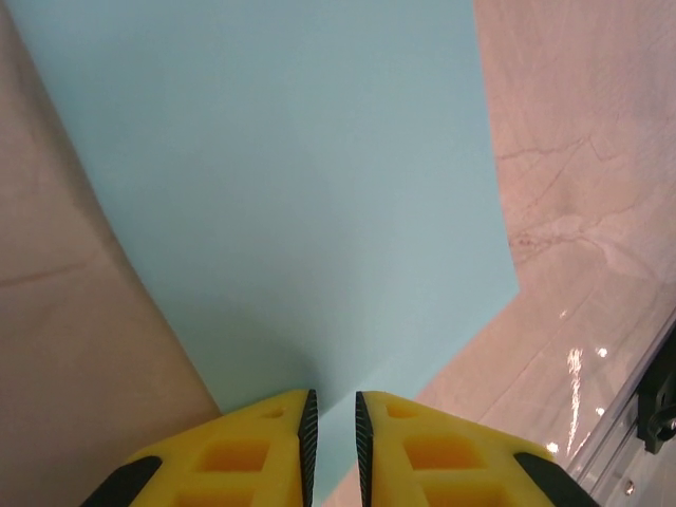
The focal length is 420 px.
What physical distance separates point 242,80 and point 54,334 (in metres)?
0.05

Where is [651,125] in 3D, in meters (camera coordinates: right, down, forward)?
(0.141, -0.057, 0.181)

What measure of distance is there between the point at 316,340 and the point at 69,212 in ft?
0.17

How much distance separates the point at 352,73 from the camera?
3.23 inches

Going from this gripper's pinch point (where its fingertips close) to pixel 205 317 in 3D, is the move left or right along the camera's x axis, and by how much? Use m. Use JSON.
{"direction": "left", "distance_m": 0.023}

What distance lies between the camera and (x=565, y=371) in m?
0.18

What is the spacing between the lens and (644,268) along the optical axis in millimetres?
215

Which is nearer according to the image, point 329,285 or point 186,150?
point 186,150

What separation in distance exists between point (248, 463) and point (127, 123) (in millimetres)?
58

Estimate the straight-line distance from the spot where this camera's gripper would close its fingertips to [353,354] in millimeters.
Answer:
14

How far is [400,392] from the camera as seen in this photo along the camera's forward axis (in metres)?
0.11

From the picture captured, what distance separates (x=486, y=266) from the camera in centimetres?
12.5

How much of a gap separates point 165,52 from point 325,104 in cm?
3.0

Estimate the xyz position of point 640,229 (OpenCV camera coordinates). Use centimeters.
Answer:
(15.0, -1.2, 20.0)

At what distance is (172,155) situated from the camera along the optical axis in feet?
0.21

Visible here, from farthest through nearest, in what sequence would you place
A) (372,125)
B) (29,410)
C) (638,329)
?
1. (638,329)
2. (372,125)
3. (29,410)

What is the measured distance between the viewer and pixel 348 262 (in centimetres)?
9.2

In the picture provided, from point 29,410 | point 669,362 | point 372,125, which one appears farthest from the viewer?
point 669,362

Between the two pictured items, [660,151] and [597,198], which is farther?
[660,151]

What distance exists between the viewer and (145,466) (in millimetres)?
60

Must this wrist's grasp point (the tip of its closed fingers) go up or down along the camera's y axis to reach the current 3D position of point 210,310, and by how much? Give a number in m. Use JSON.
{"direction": "up", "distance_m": 0.025}

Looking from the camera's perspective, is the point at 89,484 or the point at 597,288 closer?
the point at 89,484

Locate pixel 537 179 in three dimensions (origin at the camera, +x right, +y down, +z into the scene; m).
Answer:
(0.066, -0.024, 0.132)

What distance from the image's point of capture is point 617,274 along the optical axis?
0.19m

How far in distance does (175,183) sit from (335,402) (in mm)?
62

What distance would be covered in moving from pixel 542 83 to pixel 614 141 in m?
0.06

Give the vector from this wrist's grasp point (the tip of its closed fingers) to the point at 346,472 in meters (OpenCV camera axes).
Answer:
(0.003, 0.021, 0.013)
